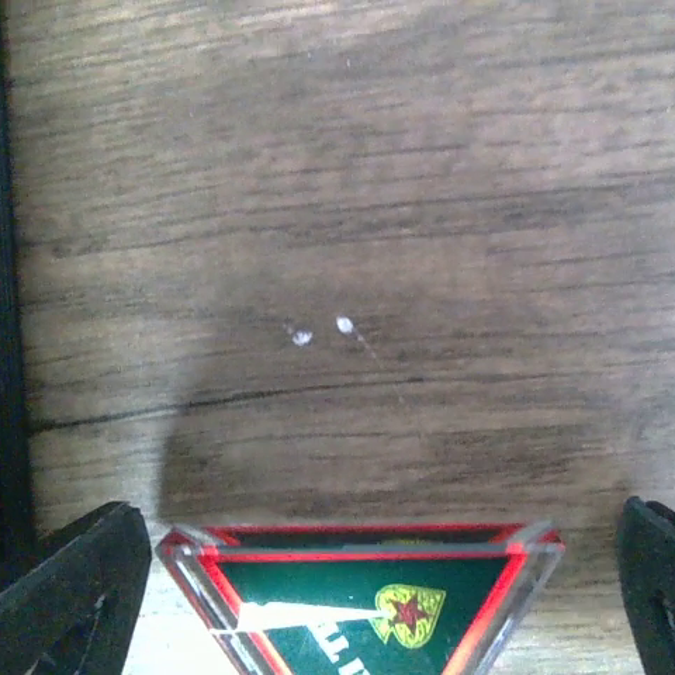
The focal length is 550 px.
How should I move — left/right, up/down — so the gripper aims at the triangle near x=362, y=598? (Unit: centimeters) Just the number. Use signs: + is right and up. [-0.3, -1.2]
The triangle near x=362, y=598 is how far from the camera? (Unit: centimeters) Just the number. 9.7
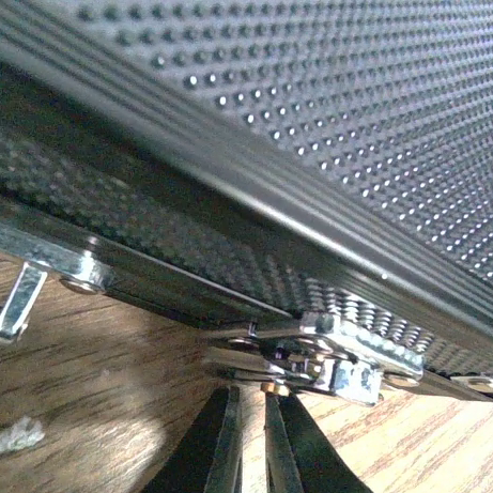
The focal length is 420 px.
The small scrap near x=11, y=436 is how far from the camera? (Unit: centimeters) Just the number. 7.5
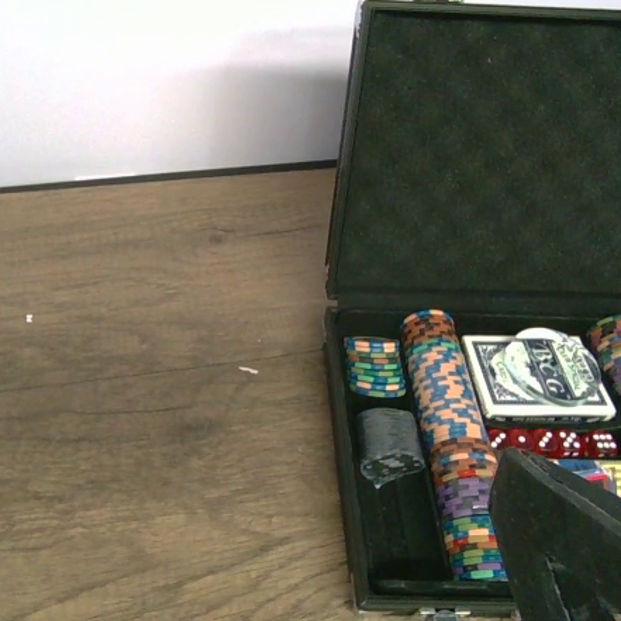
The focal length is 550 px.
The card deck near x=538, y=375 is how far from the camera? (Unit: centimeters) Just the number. 38.4
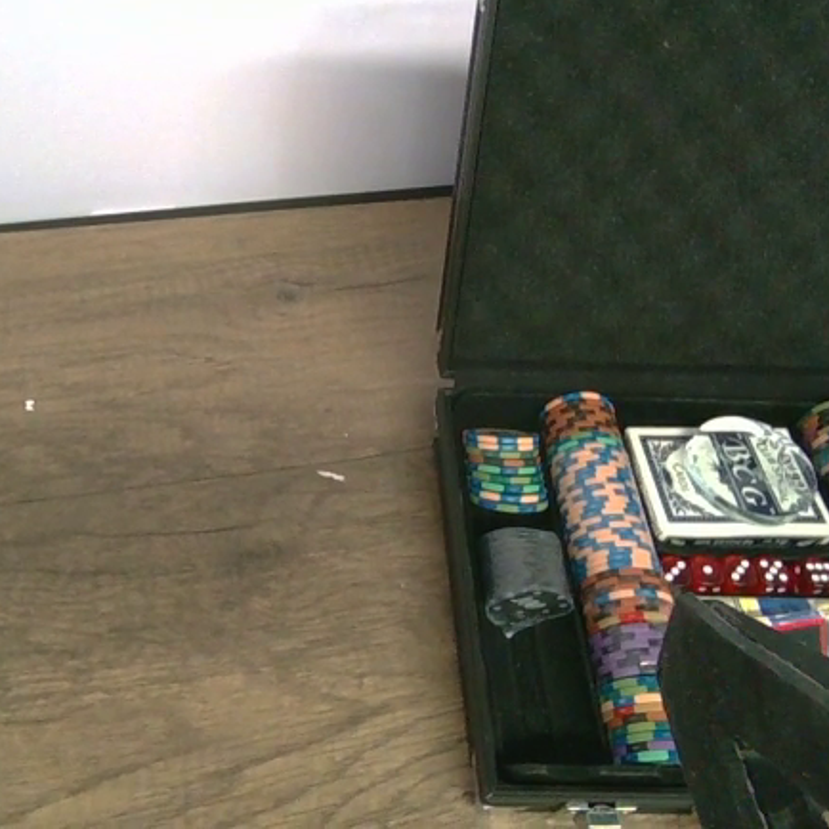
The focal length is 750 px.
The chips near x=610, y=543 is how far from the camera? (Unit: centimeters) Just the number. 34.1
